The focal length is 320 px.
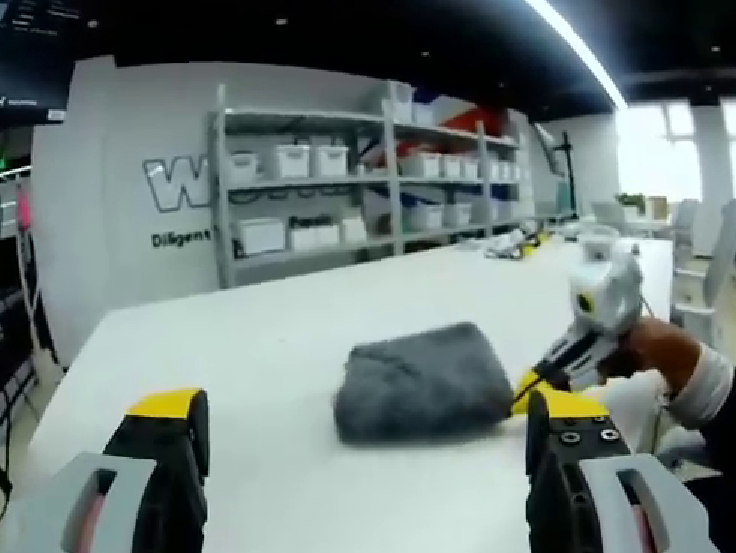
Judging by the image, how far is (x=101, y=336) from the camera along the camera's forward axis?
0.612m

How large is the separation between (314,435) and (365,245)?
8.291ft

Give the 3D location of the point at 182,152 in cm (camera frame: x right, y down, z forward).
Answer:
(-163.0, -106.1, 228.6)

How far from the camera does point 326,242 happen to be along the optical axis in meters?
2.834

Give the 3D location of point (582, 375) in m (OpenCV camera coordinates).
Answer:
(0.213, 0.103, 0.254)

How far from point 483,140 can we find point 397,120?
4.698 feet

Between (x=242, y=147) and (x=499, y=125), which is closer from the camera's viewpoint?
(x=242, y=147)

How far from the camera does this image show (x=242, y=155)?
217.5 centimetres

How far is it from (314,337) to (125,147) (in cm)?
263.9

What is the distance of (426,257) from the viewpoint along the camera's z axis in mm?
1466

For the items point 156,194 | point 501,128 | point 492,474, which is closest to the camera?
point 492,474

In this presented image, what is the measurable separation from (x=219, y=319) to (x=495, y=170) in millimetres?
4275

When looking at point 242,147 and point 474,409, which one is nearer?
point 474,409

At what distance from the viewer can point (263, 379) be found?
0.459 m

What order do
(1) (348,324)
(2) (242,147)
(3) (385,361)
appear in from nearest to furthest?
(3) (385,361) → (1) (348,324) → (2) (242,147)

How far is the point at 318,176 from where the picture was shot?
7.908ft

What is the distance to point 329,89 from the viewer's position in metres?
3.062

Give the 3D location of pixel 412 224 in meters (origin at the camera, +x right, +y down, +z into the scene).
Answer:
(0.503, -0.582, 3.501)

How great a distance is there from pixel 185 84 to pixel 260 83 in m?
0.768

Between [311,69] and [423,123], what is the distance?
138.4cm

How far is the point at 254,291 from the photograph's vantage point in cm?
105.2

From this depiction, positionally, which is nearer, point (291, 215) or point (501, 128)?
point (291, 215)

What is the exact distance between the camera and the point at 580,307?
0.287 metres
